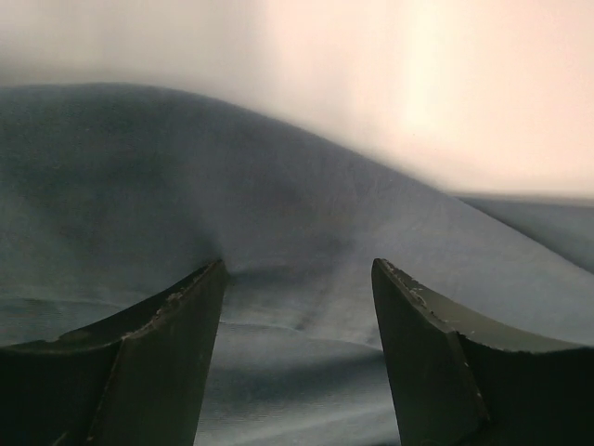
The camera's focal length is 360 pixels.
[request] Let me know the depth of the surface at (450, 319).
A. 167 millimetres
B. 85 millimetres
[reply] B
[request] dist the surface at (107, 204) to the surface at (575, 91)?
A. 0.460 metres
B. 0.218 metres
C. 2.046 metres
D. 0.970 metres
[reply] B
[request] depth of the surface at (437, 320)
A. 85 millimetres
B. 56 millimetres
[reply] A
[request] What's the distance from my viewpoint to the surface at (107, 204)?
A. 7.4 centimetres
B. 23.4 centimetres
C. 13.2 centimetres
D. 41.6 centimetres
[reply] C
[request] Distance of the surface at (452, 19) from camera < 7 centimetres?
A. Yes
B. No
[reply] B
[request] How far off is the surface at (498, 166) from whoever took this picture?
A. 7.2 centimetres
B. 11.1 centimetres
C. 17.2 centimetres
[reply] C
